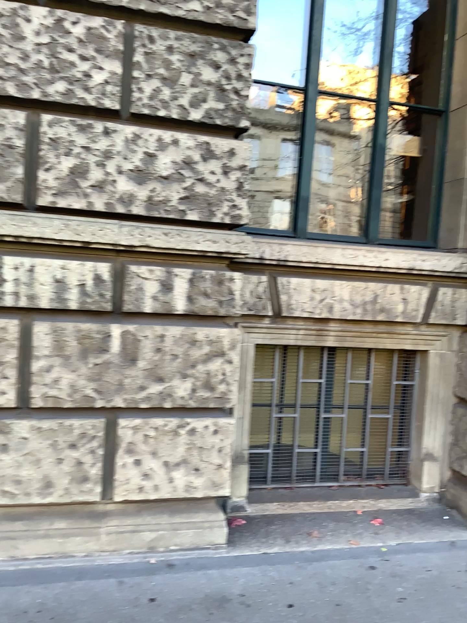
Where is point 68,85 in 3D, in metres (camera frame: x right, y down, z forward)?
(-0.82, -1.09, 2.57)

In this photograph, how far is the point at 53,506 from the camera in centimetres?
272

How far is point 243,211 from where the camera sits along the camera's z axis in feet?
9.34

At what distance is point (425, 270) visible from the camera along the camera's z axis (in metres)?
3.43

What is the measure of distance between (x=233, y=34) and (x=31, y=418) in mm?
2276

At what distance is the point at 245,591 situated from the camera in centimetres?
254

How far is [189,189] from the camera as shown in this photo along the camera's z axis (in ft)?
8.98

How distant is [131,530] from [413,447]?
6.62 feet

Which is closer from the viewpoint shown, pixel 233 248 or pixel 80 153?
pixel 80 153

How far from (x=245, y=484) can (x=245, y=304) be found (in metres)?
1.25

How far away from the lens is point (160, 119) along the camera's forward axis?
269cm

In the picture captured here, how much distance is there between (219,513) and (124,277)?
4.75 feet

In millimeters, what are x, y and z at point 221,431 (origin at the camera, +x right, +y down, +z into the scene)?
(-62, 701, 2877)

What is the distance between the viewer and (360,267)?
10.9 feet

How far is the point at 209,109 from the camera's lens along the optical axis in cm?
274

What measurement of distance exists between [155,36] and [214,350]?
5.44ft

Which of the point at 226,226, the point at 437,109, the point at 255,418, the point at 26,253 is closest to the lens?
the point at 26,253

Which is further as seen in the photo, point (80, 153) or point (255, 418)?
point (255, 418)

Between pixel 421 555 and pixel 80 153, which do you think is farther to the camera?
pixel 421 555

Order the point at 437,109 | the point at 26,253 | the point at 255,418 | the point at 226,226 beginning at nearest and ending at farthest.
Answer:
the point at 26,253 < the point at 226,226 < the point at 255,418 < the point at 437,109

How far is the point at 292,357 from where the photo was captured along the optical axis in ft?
11.5

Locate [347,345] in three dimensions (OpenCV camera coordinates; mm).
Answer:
(786, 279, 3525)

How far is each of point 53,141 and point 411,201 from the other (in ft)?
8.38
